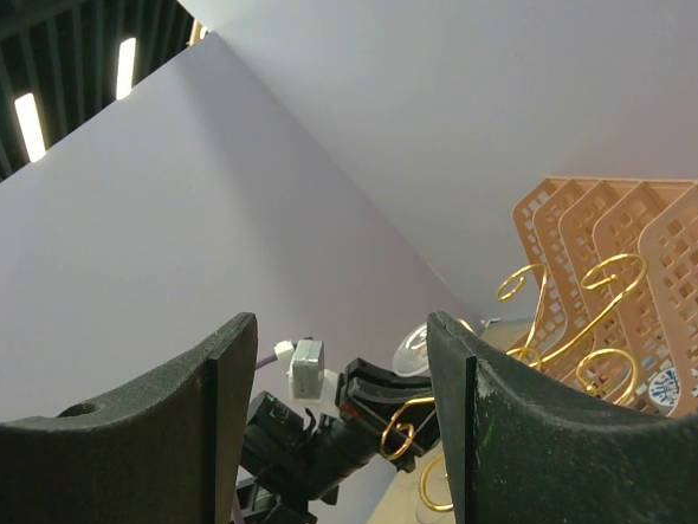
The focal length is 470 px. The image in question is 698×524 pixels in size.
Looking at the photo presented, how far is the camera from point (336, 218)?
1.049 meters

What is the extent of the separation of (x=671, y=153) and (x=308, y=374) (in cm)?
57.6

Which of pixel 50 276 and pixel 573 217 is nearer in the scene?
pixel 573 217

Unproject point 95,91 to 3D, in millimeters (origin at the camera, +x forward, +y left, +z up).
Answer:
(2855, 1574, 1055)

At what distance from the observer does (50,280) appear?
2.604 ft

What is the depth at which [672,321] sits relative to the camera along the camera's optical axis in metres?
0.473

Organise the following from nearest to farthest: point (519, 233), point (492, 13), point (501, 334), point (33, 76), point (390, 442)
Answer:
1. point (390, 442)
2. point (492, 13)
3. point (519, 233)
4. point (501, 334)
5. point (33, 76)

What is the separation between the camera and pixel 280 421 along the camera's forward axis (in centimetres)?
45.1

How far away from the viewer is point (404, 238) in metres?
1.119

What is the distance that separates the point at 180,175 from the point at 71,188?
0.194 m

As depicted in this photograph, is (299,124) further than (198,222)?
Yes

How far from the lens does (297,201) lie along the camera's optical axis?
1018 millimetres

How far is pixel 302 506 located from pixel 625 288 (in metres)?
0.486

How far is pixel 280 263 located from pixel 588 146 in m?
0.599

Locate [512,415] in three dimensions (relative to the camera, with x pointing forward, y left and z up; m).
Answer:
(0.074, -0.026, -0.025)

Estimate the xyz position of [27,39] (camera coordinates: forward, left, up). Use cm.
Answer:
(212.9, 148.6, 102.8)

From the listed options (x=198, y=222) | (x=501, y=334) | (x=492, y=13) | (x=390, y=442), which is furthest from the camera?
(x=501, y=334)

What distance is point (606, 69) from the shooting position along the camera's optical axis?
0.605m

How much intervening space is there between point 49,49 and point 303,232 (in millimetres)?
2155

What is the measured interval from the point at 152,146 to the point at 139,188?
9.2 centimetres

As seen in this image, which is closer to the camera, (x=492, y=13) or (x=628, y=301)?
(x=628, y=301)

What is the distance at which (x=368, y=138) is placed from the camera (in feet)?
3.165

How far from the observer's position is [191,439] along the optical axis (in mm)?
85
